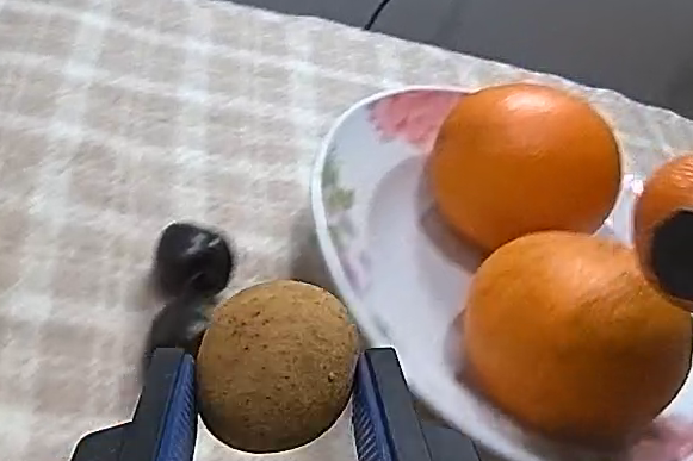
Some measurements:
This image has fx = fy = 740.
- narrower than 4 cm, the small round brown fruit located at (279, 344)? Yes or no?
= yes
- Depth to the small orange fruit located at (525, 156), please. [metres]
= 0.242
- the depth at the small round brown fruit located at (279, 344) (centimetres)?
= 11.3
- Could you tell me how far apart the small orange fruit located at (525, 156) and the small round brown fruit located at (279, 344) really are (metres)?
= 0.158
